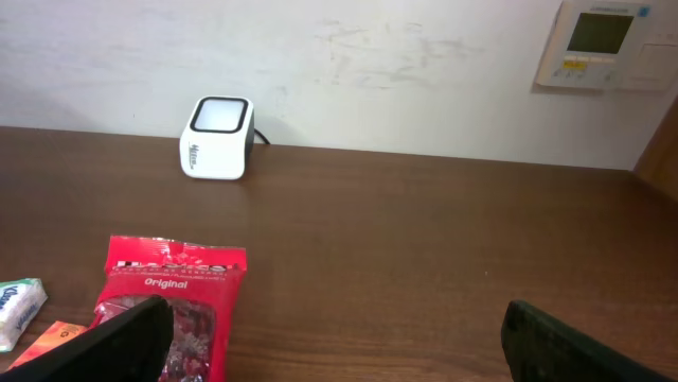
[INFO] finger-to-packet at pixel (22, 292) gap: 305 millimeters
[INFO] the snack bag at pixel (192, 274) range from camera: 273 millimeters
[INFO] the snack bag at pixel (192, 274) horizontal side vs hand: left
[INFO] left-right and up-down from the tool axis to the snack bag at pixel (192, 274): left 116 millimeters; down 104 millimeters
